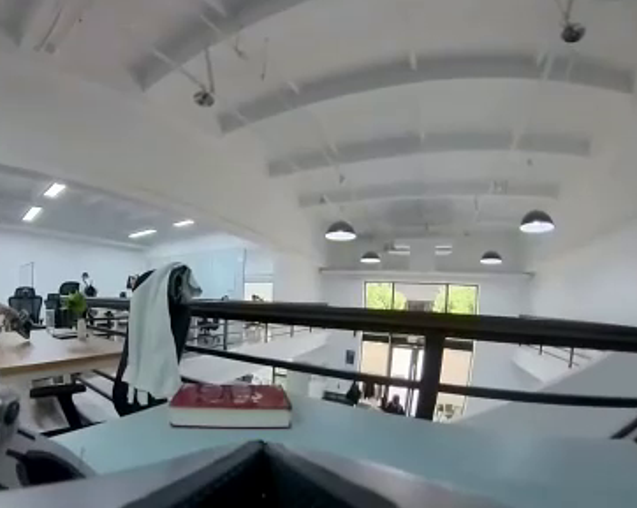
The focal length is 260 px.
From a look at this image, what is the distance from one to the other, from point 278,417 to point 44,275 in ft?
20.99

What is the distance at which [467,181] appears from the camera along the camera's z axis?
5.26 metres

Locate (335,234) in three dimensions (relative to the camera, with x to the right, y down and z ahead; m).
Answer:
(0.282, -0.330, 4.587)

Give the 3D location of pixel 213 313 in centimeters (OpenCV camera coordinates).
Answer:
(-44.4, 24.6, 105.0)

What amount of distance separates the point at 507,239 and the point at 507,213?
79.1 centimetres

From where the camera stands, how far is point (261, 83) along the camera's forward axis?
333.5 centimetres

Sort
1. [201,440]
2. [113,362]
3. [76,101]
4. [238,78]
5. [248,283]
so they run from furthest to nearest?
[248,283]
[238,78]
[76,101]
[113,362]
[201,440]

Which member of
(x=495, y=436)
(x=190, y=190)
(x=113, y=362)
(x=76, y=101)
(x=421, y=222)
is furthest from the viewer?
(x=421, y=222)

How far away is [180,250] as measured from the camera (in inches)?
222.83

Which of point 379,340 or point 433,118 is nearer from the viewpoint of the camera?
point 433,118

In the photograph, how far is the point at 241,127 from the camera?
3.94 meters

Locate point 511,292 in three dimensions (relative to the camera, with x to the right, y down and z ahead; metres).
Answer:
(4.641, 0.722, 5.849)

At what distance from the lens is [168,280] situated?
82.6cm

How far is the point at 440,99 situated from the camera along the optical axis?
351.6cm

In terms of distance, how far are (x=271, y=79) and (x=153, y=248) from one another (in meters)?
4.49

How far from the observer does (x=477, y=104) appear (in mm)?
3482

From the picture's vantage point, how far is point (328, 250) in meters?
7.22

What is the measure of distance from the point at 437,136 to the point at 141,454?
17.057 ft

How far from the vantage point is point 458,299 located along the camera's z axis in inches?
244.03

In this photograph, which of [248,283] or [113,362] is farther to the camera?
[248,283]

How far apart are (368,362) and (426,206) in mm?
4551

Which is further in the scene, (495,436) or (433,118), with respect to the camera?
(433,118)

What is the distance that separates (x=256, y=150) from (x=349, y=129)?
1650 mm
